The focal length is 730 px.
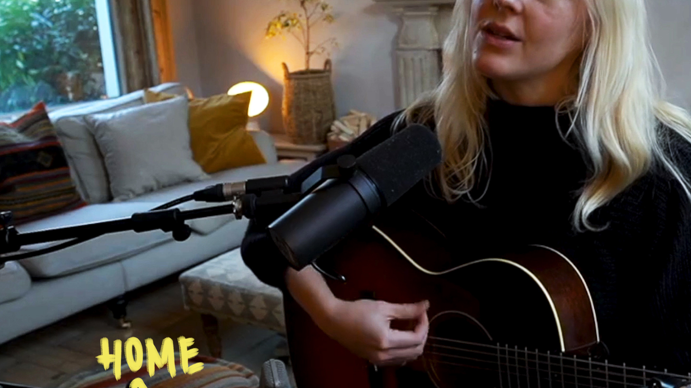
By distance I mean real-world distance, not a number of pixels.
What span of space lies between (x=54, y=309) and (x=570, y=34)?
2.40 meters

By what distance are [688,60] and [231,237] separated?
2308 millimetres

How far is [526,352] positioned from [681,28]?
287 cm

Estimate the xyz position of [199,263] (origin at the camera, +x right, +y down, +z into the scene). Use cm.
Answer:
(-68, 33, 341)

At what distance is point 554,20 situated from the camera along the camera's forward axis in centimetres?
106

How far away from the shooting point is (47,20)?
410 cm

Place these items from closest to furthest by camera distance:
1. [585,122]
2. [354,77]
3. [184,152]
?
[585,122], [184,152], [354,77]

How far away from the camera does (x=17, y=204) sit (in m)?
2.99

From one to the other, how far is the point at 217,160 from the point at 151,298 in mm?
761

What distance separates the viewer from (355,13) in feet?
14.2

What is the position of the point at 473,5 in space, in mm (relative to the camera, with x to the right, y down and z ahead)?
(201, -295, 1144)

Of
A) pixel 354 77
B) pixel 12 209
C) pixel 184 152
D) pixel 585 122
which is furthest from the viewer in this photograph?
pixel 354 77

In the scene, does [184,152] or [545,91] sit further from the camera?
[184,152]

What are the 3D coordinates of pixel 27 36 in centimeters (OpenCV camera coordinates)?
(-174, -86, 399)

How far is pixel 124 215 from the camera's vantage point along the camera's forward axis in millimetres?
3253

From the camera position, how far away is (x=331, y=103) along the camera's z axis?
4348mm

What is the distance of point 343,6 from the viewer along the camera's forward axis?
435 centimetres

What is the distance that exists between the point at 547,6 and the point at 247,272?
5.55 ft

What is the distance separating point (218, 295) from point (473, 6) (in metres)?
1.64

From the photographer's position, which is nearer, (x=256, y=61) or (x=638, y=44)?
(x=638, y=44)

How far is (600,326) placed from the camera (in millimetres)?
1064

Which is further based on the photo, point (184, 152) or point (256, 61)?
point (256, 61)

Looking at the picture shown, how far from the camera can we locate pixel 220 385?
164 cm
